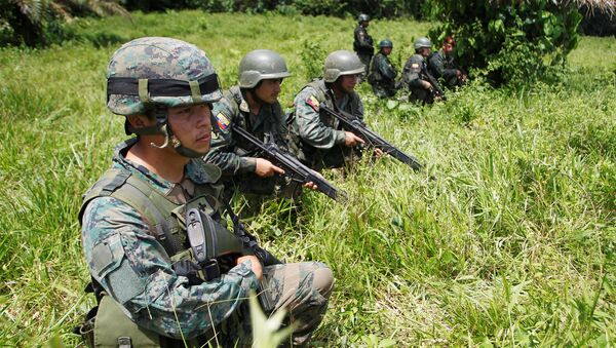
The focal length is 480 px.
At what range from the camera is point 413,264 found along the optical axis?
284cm

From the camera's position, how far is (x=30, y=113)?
5.89 m

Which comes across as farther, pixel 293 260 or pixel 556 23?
pixel 556 23

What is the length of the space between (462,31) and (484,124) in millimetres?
3251

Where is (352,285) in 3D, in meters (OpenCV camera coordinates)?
(0.26, 0.66, 2.78)

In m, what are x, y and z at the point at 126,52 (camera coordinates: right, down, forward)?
(-0.71, -0.48, 1.86)

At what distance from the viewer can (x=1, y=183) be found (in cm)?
369

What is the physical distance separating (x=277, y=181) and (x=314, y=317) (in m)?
1.62

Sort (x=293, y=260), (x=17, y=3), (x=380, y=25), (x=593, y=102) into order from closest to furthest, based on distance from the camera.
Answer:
(x=293, y=260), (x=593, y=102), (x=17, y=3), (x=380, y=25)

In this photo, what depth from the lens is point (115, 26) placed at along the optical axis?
63.2 feet

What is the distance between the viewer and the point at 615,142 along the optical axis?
12.6 ft

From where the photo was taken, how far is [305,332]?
235 cm

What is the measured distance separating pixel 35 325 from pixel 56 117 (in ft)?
13.7

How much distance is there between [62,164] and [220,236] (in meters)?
2.87

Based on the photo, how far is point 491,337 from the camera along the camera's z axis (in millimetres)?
2283

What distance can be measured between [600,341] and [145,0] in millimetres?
29831

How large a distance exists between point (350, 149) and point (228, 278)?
118 inches

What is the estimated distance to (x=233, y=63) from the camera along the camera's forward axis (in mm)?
10414

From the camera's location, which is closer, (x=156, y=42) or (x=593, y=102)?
(x=156, y=42)

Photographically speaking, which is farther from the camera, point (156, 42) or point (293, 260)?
point (293, 260)

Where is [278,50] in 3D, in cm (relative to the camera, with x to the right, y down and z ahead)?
(-81, -343, 1322)

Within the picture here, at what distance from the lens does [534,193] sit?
336 centimetres

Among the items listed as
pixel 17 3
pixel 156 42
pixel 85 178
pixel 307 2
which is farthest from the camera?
pixel 307 2
